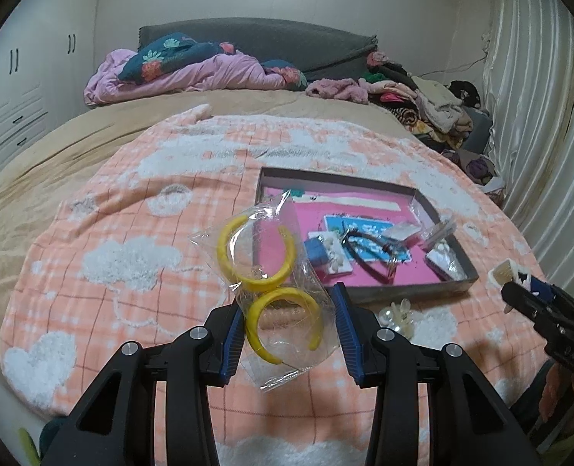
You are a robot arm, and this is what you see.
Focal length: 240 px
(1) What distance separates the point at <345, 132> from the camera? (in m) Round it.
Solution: Roughly 0.74 meters.
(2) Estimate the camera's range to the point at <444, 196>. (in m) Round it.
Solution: Maybe 0.49 meters.
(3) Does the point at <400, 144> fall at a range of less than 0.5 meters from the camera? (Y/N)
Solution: N
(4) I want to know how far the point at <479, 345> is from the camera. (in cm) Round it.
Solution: Around 21 centimeters.
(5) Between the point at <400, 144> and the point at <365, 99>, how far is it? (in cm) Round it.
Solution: approx 85 centimeters
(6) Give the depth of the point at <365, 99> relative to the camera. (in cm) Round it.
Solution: The camera is 133 centimeters from the point at <365, 99>.
